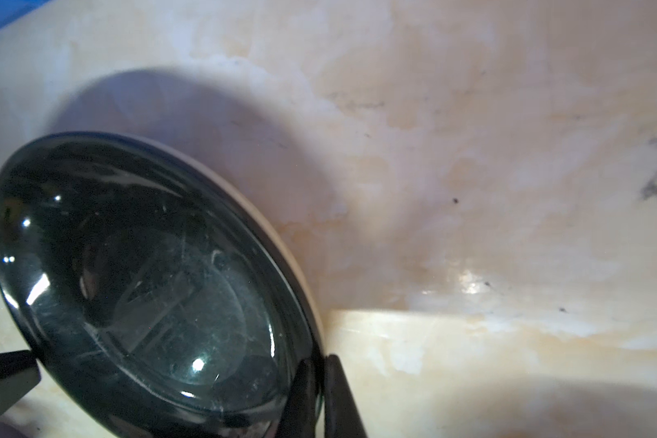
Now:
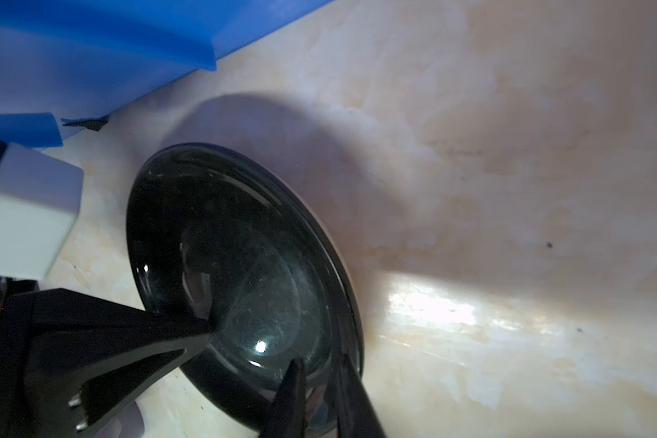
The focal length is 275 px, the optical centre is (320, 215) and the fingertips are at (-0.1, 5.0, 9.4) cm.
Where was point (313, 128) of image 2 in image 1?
[195, 85]
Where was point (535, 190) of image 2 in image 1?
[438, 143]
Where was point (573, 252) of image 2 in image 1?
[477, 206]
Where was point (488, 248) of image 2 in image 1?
[399, 211]
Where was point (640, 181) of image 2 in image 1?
[532, 124]
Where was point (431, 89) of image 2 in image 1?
[323, 30]
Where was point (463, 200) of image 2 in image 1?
[370, 160]
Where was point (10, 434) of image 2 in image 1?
out of view
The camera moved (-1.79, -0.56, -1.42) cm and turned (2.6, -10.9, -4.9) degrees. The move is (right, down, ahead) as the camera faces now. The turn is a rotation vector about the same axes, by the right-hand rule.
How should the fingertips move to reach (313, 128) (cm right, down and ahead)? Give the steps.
Match in image 1: (195, 85)
Lens distortion: small
Without the rotation = (195, 85) rotated by (-2.6, 10.9, 4.9) degrees = (265, 100)
Shift in x = 265 - 313 = -48 px
Pixels from centre = 265 - 320 = -55 px
Depth = (focal length * move right - pixels from centre * move ahead) / shift = (275 * (-1.79) - (-55) * (-1.42)) / (-48) = (-492.25 - 78.1) / (-48) = -570.35 / (-48) = 11.9 cm
Right of the camera: about -0.3 cm
Down from the camera: about -3.5 cm
From the fingertips = (right, down, depth) - fingertips = (-0.3, -3.5, 11.9) - (-0.1, 5.0, 9.4) = (-0.2, -8.5, 2.5) cm
Between the fingers? no
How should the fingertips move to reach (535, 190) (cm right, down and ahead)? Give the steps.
Match in image 1: (438, 143)
Lens distortion: small
Without the rotation = (438, 143) rotated by (-2.6, 10.9, 4.9) degrees = (511, 163)
Shift in y = 163 - 190 = -27 px
Pixels from centre = 163 - 215 = -52 px
Depth = (focal length * move down - pixels from centre * move ahead) / shift = (275 * (-0.56) - (-52) * (-1.42)) / (-27) = (-154 - 73.84) / (-27) = -227.84 / (-27) = 8.4 cm
Right of the camera = (x - centre x) * depth / focal length = (535 - 320) * 8.4 / 275 = 6.6 cm
Down from the camera = (y - centre y) * depth / focal length = (190 - 215) * 8.4 / 275 = -0.8 cm
From the fingertips = (right, down, depth) - fingertips = (6.6, -0.8, 8.4) - (-0.1, 5.0, 9.4) = (6.7, -5.8, -1.0) cm
Between the fingers? no
